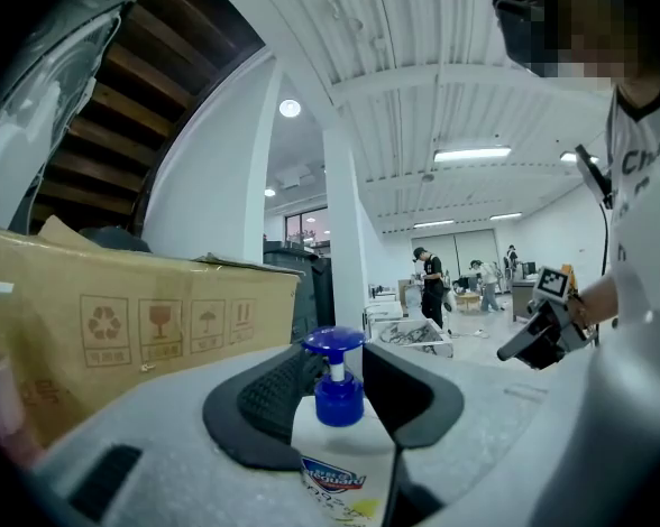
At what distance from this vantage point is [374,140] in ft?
6.538

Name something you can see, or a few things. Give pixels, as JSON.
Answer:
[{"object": "white pump bottle", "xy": [340, 472]}, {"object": "cardboard box", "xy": [146, 316]}]

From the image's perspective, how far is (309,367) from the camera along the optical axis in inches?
36.86

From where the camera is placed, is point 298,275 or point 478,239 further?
point 478,239

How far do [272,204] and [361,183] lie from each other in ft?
6.994

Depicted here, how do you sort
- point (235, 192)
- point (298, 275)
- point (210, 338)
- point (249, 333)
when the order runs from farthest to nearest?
point (235, 192) → point (298, 275) → point (249, 333) → point (210, 338)

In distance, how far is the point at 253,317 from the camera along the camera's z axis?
265mm

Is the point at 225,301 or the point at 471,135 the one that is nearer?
the point at 225,301

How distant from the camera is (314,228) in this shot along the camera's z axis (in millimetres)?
3967

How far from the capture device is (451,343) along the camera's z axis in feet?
1.820

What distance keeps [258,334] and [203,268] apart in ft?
0.505

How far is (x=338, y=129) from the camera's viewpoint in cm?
149.8

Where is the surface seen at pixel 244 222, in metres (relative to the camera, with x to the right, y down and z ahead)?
(-0.306, -0.145, 0.559)

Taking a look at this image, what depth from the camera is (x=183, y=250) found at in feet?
2.409

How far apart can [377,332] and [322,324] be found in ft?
1.599

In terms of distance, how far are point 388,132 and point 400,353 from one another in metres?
2.606

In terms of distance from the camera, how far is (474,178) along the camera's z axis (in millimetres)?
2565

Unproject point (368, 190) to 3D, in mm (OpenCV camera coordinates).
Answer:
(770, -1476, 3179)
